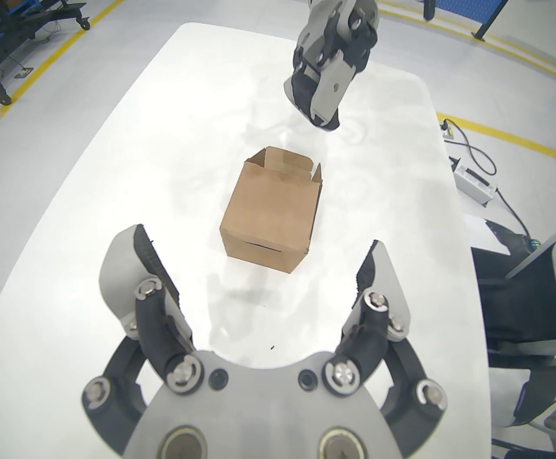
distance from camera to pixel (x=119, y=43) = 57.0 in
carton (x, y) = (x=274, y=210)
